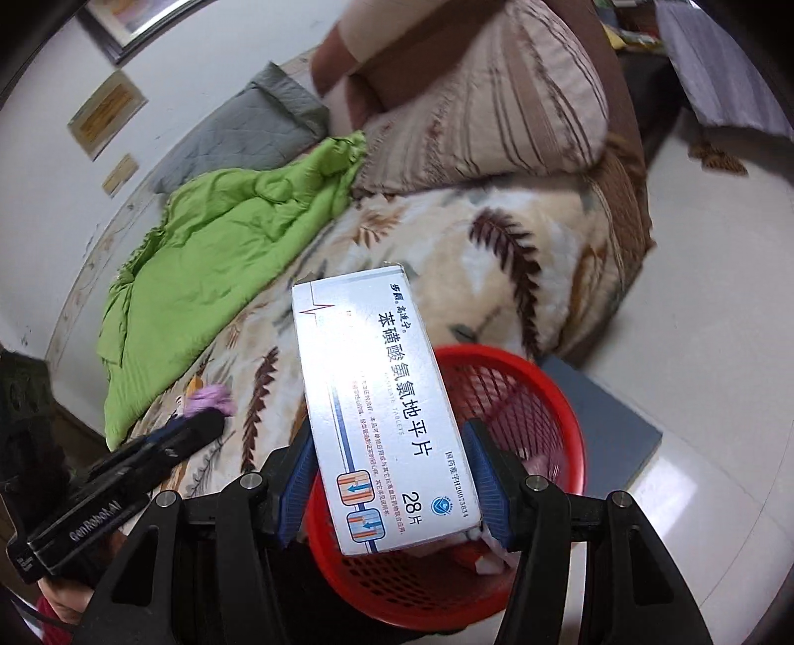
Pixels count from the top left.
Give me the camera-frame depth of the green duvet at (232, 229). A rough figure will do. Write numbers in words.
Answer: seven hundred fifty-eight millimetres
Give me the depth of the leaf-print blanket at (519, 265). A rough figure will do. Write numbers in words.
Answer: two hundred ninety-one millimetres
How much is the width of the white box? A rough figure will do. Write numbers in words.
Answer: forty-nine millimetres
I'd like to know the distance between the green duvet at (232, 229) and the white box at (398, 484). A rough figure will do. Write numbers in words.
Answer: eight hundred ninety-four millimetres
